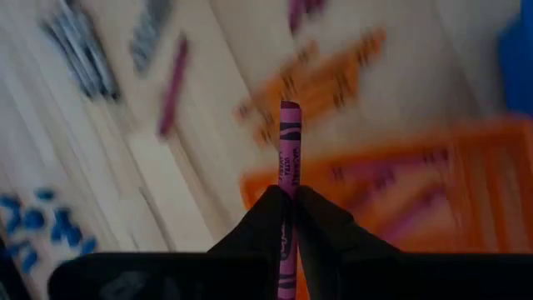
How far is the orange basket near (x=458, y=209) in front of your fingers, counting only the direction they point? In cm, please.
6.6
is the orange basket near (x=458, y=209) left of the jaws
No
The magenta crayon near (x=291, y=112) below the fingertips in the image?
No
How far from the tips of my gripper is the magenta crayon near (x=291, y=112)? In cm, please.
3.6
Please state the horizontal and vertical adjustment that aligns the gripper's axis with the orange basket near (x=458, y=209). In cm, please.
right 12.3, down 4.6
